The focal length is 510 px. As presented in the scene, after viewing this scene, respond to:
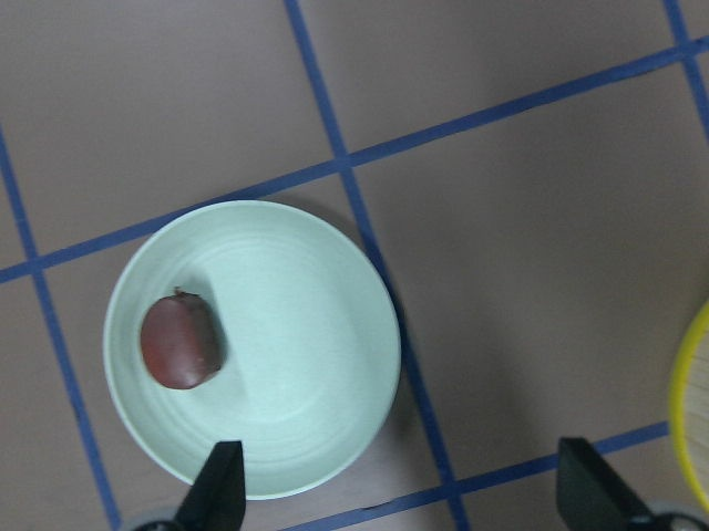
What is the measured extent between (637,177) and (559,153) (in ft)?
0.179

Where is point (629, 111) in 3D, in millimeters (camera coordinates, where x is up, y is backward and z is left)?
(105, -349, -185)

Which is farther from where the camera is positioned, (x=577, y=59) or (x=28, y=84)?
(x=28, y=84)

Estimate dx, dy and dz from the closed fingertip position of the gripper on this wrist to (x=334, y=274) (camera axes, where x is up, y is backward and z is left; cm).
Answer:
(5.1, -19.8, 3.0)

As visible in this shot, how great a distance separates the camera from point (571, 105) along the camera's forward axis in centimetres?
35.2

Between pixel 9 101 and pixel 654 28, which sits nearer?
pixel 654 28

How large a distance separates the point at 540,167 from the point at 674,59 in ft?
0.380

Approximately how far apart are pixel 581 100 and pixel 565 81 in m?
0.017

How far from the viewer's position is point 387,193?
361 millimetres

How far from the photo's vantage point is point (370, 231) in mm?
361

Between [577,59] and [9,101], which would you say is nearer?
[577,59]

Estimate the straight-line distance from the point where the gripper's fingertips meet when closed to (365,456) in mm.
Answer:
216

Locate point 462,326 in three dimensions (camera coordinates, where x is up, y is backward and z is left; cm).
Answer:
(-4.4, -35.7, -7.2)

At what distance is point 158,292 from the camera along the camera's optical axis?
1.189ft

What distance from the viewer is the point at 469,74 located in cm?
35.7

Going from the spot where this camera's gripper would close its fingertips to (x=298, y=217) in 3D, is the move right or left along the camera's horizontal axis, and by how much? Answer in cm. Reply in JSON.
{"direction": "left", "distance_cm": 5.3}

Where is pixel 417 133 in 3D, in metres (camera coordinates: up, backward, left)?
(0.092, -0.359, -0.041)

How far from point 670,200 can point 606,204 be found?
43 mm

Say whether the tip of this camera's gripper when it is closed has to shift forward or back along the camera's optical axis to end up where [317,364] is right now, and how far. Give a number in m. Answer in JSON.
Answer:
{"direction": "forward", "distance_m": 0.201}

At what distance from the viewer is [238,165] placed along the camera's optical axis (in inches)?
14.51

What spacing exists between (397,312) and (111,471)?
0.242 m

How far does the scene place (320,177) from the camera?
1.194 feet

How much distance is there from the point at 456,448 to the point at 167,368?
20.3 cm

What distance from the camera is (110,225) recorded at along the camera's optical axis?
377mm

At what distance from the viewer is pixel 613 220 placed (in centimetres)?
35.0
